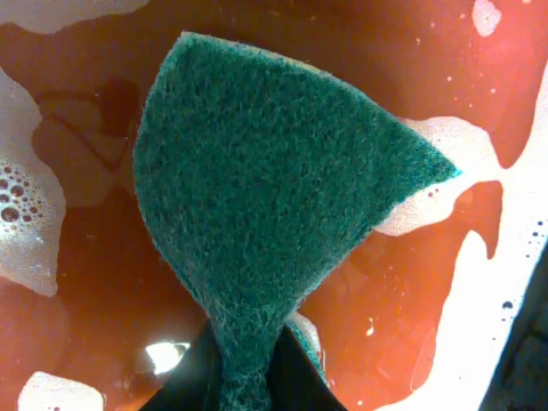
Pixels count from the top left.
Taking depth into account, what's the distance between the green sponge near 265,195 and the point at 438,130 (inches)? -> 2.3 inches
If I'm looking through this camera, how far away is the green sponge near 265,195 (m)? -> 0.076 meters
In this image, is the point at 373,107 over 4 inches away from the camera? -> nope
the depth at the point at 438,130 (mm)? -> 106 millimeters
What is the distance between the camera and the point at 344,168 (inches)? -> 3.1 inches
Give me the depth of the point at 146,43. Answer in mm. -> 82 millimeters
